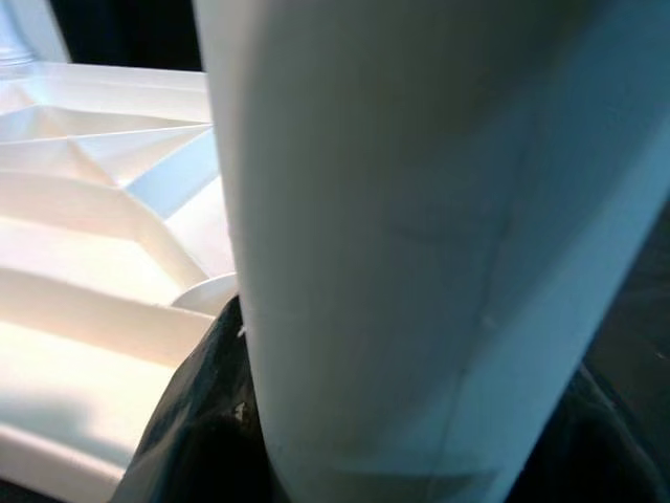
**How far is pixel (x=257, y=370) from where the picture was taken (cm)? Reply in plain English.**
The camera is separated from pixel (x=257, y=370) by 6.0 cm.

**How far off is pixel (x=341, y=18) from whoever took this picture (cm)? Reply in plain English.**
The picture puts pixel (x=341, y=18) at a depth of 3.9 cm.

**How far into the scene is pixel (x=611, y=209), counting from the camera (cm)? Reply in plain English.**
The distance between the lens and pixel (x=611, y=209) is 5.4 cm.

